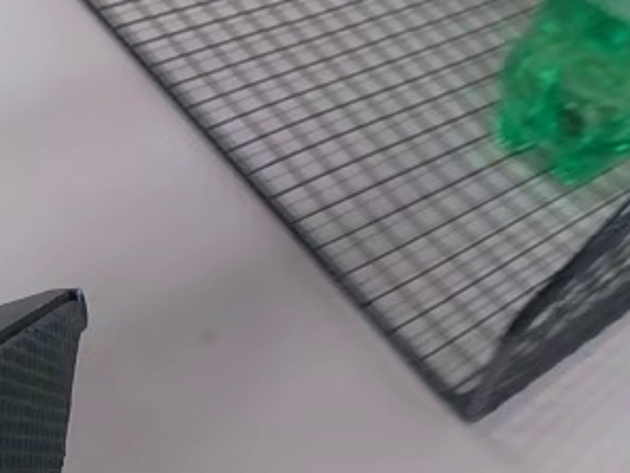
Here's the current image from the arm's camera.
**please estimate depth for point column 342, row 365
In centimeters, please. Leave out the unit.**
25.1

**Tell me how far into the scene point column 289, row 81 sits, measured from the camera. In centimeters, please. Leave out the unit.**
32.7

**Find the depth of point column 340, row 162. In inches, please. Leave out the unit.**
12.0

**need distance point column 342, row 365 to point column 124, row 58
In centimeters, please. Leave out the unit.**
14.8

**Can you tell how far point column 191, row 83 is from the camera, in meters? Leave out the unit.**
0.315

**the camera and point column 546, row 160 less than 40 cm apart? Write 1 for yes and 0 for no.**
1

